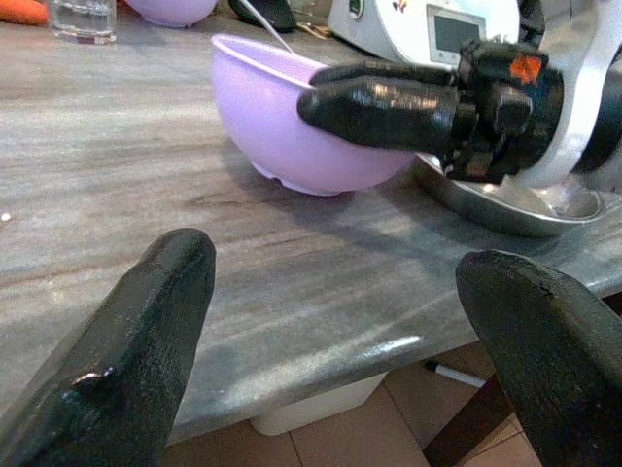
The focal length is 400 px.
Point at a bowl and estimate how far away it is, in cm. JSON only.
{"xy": [259, 80], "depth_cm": 17.9}
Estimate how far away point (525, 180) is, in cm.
17.3
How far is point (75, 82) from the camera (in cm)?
30.6
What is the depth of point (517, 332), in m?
0.080
